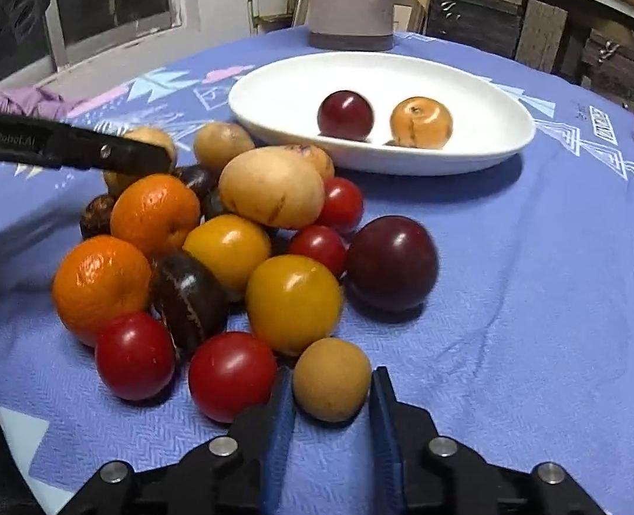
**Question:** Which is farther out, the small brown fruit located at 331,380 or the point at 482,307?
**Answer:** the point at 482,307

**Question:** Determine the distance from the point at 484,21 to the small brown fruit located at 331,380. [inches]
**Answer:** ~61.9 in

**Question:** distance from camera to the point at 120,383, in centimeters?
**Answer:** ~10.6 cm

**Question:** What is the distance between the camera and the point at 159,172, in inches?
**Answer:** ~6.8 in

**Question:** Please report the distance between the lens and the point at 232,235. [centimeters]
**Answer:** ~14.4 cm

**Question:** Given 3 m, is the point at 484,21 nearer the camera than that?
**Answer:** yes

